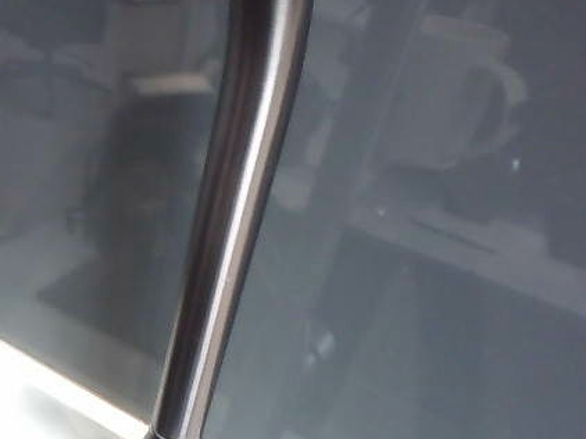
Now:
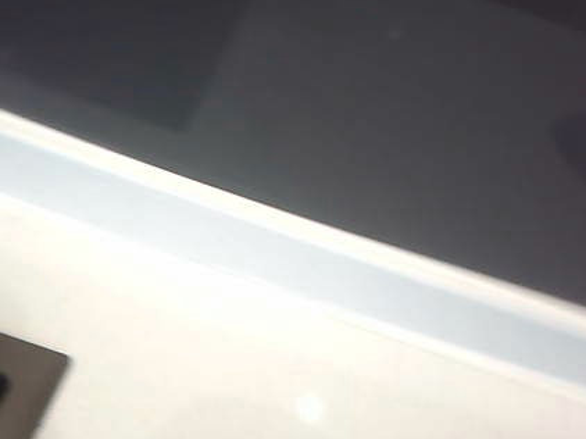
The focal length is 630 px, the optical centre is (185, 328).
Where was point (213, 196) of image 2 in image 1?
out of view
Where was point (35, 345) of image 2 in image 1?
out of view
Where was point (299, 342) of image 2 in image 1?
out of view
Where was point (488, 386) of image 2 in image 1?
out of view
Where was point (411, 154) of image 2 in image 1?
out of view
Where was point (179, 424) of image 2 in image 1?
out of view
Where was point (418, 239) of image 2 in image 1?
out of view
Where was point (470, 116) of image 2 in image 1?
out of view
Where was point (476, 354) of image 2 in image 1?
out of view
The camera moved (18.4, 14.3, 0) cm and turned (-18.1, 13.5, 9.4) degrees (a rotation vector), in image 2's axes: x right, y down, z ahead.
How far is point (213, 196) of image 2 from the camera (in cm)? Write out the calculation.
In image 1: out of view, so can't triangulate
Depth: about 38.9 cm
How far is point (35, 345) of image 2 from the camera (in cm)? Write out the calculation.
In image 1: out of view, so can't triangulate
Depth: about 35.4 cm
